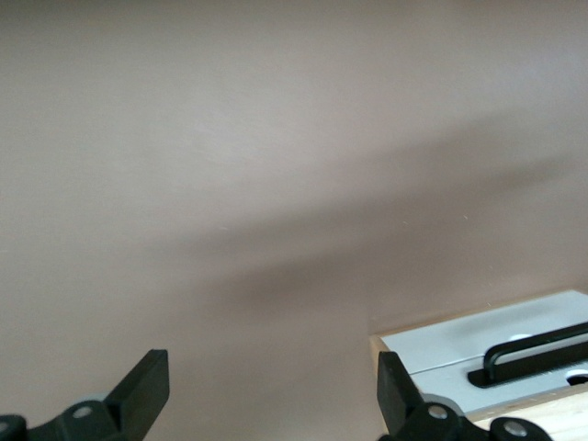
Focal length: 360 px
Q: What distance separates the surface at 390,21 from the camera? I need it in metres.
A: 0.469 m
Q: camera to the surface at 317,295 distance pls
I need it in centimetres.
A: 51.8 cm
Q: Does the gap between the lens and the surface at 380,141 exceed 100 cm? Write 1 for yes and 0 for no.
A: 0
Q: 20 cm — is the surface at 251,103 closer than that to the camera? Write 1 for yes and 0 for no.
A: 0
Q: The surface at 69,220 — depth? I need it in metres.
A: 0.454 m
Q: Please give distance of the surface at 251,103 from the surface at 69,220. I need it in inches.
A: 10.9 in
